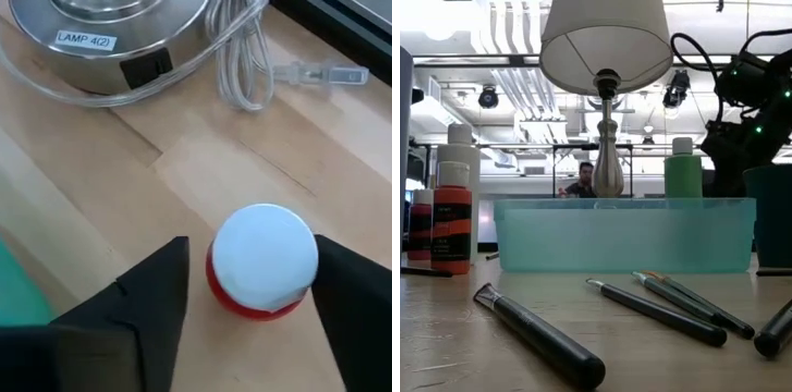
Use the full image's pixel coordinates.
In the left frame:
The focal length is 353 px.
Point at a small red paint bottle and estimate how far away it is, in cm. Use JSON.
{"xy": [263, 267], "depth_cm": 8.7}
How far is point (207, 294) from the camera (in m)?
0.182
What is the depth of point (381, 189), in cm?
19.7
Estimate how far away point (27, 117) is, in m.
0.218
